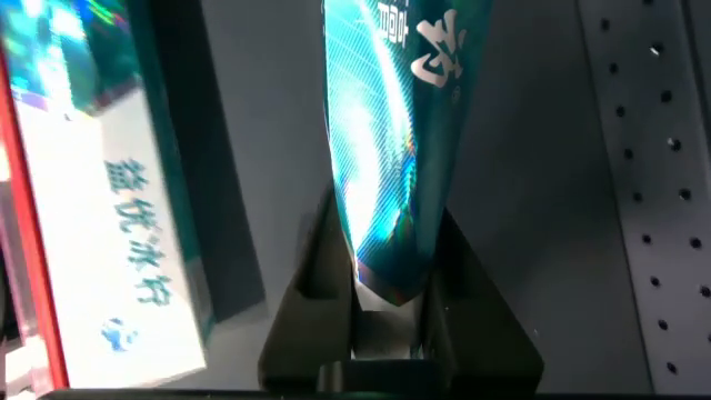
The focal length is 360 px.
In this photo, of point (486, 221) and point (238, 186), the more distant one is point (486, 221).
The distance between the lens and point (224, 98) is 17 cm.
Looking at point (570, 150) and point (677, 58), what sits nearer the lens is point (677, 58).
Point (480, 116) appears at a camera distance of 21 cm.
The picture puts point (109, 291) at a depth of 11 cm.
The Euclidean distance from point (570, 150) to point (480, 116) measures 6 cm.
